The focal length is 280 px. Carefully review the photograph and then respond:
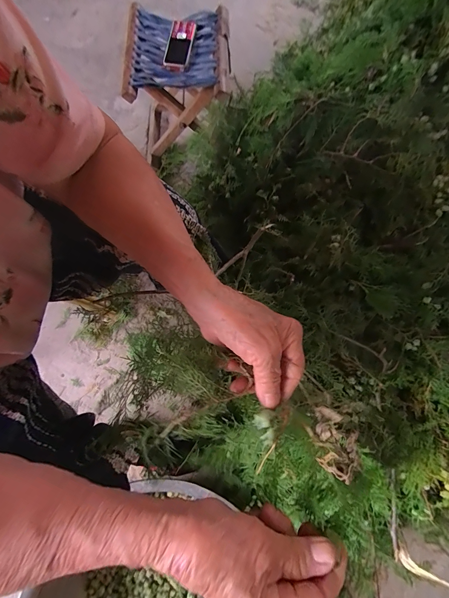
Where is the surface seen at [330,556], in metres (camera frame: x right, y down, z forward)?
(0.074, 0.180, 0.199)

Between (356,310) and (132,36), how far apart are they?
29.73 inches

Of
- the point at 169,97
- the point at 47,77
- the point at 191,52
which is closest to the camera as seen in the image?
the point at 47,77

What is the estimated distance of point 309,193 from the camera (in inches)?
26.68

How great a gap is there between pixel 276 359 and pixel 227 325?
0.167 feet

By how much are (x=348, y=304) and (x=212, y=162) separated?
1.774 feet

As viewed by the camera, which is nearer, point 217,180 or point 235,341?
point 235,341

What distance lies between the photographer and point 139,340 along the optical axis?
0.725m

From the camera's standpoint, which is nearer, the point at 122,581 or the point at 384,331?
the point at 384,331

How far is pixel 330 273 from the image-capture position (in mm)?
534

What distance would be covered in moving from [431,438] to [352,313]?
0.796 feet

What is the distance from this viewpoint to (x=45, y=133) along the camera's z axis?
22.5cm

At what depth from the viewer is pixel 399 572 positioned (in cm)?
61.0

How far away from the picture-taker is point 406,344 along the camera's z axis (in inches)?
18.87

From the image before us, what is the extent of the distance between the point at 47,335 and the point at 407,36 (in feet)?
3.486

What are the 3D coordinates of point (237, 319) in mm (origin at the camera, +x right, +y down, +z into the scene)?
(11, 17, 236)

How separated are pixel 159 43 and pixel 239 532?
86.4cm

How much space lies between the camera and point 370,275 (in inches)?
21.48

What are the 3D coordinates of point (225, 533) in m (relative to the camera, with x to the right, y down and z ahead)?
(0.000, 0.160, 0.193)

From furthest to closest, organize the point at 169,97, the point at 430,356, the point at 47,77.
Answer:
the point at 169,97
the point at 430,356
the point at 47,77

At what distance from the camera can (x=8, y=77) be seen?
19.0cm

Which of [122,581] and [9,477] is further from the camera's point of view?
[122,581]

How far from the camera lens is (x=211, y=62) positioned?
2.018 ft
